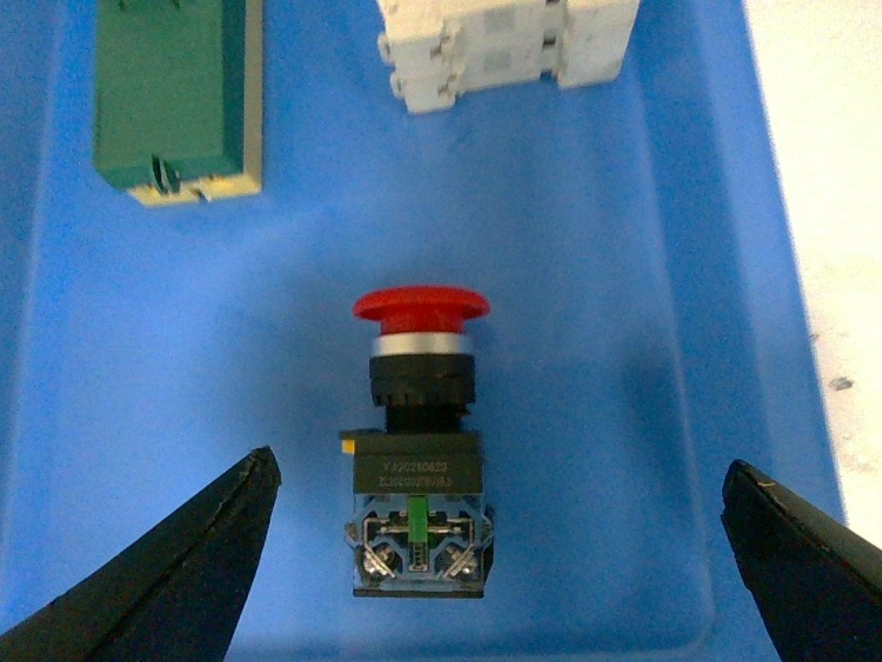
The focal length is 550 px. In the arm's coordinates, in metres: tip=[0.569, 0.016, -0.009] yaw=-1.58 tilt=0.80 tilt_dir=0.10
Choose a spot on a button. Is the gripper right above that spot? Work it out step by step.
Button: pixel (418, 455)
Spot straight below the gripper: (490, 463)
Gap right in the picture ~ -0.017 m
Gap up in the picture ~ 0.002 m
Picture right, in the arm's axes = (cos(yaw), sin(yaw)) = (cos(-1.58), sin(-1.58)) = (-0.009, -1.000)
Picture up, in the arm's axes = (-sin(yaw), cos(yaw)) = (1.000, -0.009)
Move = gap right * picture right + gap up * picture up = -0.017 * (-0.009, -1.000) + 0.002 * (1.000, -0.009) = (0.002, 0.017) m
Target = tip + move = (0.569, 0.016) + (0.002, 0.017) = (0.571, 0.033) m
Distance to move = sqrt(0.002**2 + 0.017**2) = 0.017 m
Lined up (within 0.02 m)? 0.017 < 0.02, so yes
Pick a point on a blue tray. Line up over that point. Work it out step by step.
Blue tray: pixel (620, 345)
Spot straight below the gripper: (490, 463)
Gap right in the picture ~ 0.040 m
Gap up in the picture ~ 0.037 m
Picture right, in the arm's axes = (cos(yaw), sin(yaw)) = (cos(-1.58), sin(-1.58)) = (-0.009, -1.000)
Picture up, in the arm's axes = (-sin(yaw), cos(yaw)) = (1.000, -0.009)
Move = gap right * picture right + gap up * picture up = 0.040 * (-0.009, -1.000) + 0.037 * (1.000, -0.009) = (0.037, -0.040) m
Target = tip + move = (0.569, 0.016) + (0.037, -0.040) = (0.606, -0.024) m
Distance to move = sqrt(0.037**2 + (-0.040)**2) = 0.054 m
Lined up already (within 0.02 m)? 0.054 >= 0.02, so no
